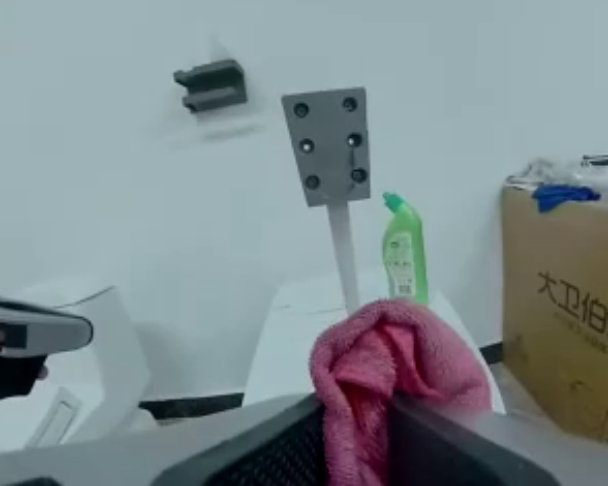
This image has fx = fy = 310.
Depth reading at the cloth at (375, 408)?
Approx. 97 mm.
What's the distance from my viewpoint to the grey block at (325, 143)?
Approx. 247 mm.
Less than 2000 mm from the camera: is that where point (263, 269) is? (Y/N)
Y.
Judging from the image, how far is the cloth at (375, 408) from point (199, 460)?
Approx. 59 mm.
